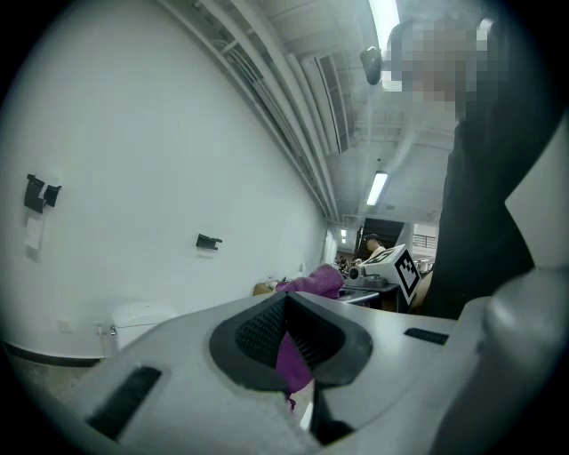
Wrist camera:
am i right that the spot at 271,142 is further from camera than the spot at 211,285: yes
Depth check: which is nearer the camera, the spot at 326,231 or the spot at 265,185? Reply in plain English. The closer one is the spot at 265,185.
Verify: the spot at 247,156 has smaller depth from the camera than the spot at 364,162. yes
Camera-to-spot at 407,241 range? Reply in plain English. Depth: 3.2 m.
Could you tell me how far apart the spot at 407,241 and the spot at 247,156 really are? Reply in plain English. Around 4.6 m, point to point.
